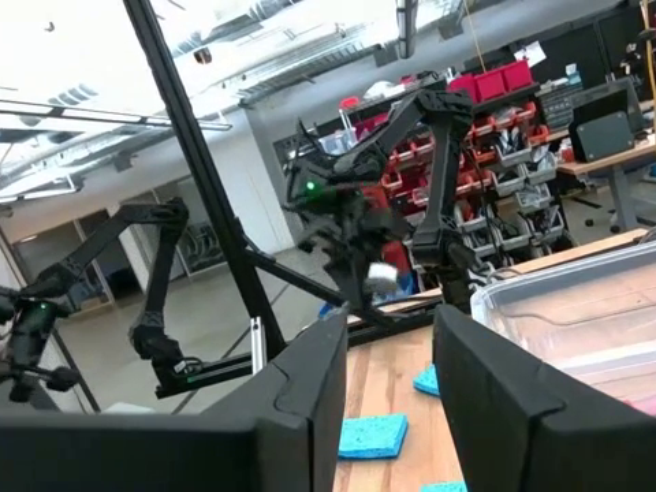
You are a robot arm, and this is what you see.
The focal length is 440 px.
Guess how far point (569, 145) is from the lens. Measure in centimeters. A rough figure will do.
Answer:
~228 cm
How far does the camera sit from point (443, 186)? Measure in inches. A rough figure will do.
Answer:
~30 in
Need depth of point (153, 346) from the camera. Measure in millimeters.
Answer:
~885 mm
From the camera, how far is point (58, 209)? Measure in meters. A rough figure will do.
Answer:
~4.87 m
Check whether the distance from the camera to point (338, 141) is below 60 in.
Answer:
nope
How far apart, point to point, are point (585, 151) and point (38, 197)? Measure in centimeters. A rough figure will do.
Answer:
~517 cm
